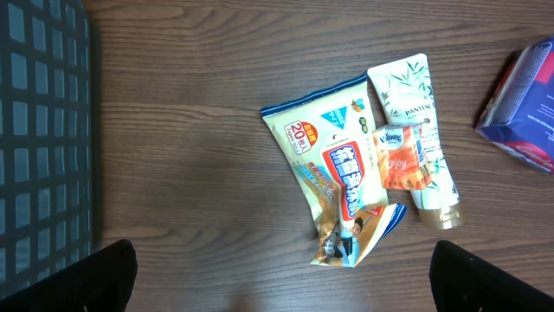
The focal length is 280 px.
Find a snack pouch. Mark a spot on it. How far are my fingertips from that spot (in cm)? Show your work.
Where the fingertips would meet: pixel (274, 256), depth ≈ 9.5 cm
Snack pouch: pixel (322, 124), depth ≈ 32.5 cm
Ahead = object depth - fingertip depth = 32.5 - 9.5 = 23.0 cm
Right of the fingertips ≈ 5.2 cm
Down from the fingertips ≈ -7.1 cm
Straight-line distance = √(ahead² + right² + down²) = √(23.0² + 5.2² + (-7.1)²) = 24.6 cm
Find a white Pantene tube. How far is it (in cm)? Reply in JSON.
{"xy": [401, 78], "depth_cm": 34.4}
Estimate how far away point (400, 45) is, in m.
0.361
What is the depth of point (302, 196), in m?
0.368
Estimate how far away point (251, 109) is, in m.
0.360
